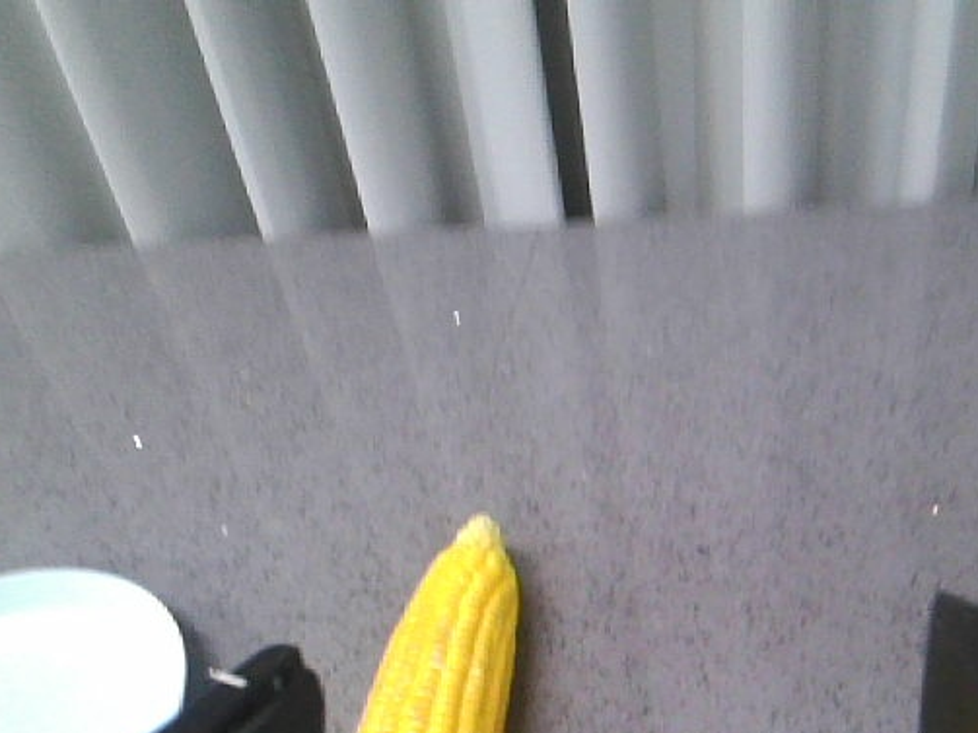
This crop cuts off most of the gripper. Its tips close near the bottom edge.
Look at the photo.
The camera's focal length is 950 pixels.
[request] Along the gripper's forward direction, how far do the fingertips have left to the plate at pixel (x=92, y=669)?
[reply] Around 24.2 cm to go.
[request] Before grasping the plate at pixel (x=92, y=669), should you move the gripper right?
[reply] Nope.
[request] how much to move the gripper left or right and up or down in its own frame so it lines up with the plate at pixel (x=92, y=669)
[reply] Move 21.9 cm left and 15.7 cm down.
